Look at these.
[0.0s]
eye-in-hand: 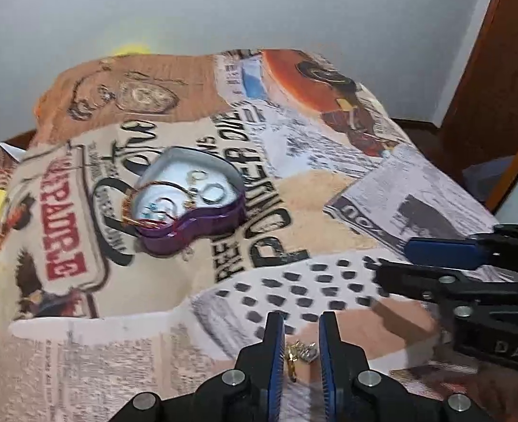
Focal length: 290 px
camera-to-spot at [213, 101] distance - 57 centimetres.
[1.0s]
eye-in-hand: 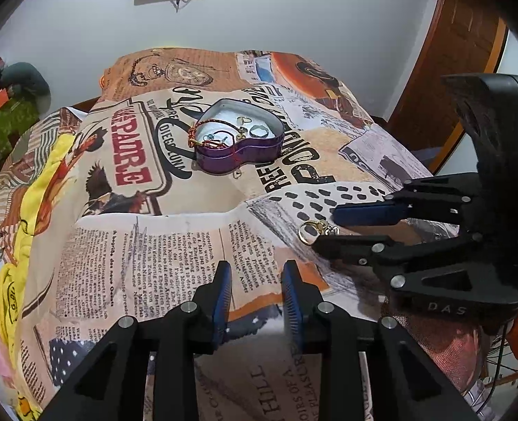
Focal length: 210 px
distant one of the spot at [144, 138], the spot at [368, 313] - The spot at [144, 138].
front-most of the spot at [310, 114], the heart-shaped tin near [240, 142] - The heart-shaped tin near [240, 142].
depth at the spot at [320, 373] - 8 centimetres.
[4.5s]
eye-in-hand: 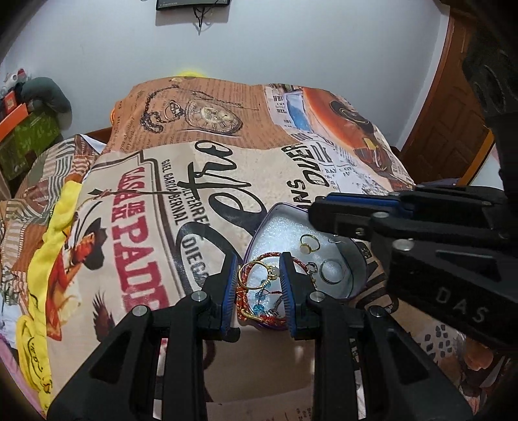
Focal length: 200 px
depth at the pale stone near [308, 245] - 16 centimetres.
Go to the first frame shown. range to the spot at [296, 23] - 126 centimetres.
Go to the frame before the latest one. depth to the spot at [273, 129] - 24 centimetres.
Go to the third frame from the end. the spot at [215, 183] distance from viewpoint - 26 centimetres.
